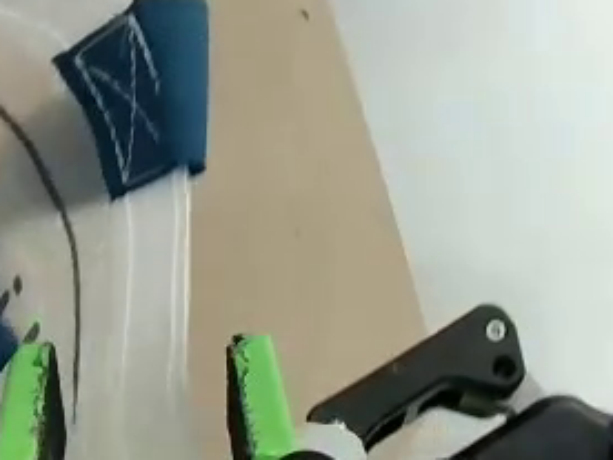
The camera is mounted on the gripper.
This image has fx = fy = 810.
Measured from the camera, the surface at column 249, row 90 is 68.7 centimetres away.
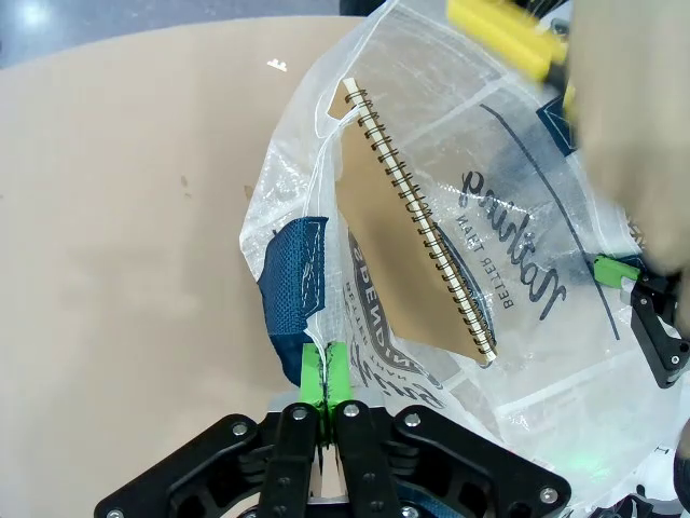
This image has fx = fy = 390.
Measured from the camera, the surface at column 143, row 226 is 31.2 centimetres away.
